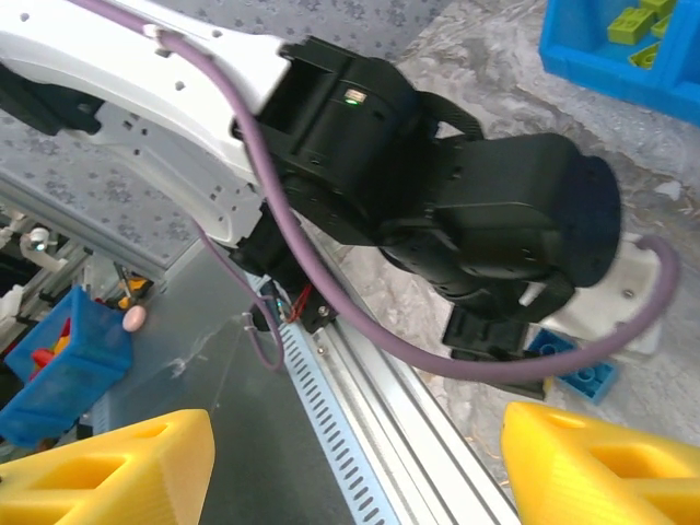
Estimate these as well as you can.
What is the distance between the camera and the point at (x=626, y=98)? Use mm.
About 427 millimeters.
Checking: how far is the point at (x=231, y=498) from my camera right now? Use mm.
About 494 millimeters.
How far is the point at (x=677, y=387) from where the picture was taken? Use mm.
About 315 millimeters.
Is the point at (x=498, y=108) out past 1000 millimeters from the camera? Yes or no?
No.
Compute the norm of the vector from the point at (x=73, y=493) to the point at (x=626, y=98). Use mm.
About 524 millimeters.
